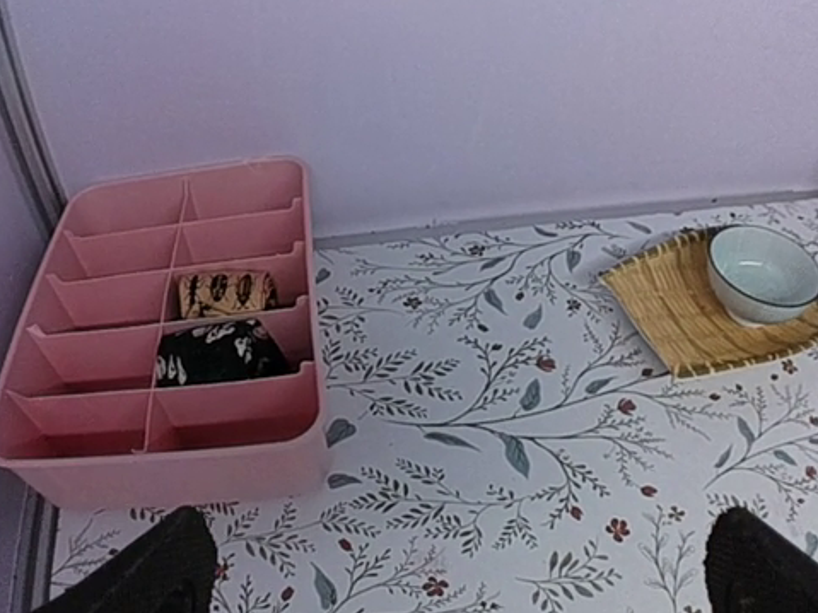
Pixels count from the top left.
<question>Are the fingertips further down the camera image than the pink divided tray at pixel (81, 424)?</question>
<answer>yes</answer>
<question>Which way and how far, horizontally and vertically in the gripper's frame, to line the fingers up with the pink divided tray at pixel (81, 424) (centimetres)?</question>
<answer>left 26.7 centimetres / down 16.9 centimetres</answer>
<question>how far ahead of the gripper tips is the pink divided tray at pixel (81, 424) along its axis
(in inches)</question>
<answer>7.6 inches</answer>
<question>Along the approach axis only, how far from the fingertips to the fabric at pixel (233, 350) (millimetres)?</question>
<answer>237 millimetres</answer>
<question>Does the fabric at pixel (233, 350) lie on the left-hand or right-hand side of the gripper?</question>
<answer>left</answer>
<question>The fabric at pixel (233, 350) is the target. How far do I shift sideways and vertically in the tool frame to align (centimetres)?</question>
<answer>left 15.0 centimetres / down 12.7 centimetres</answer>
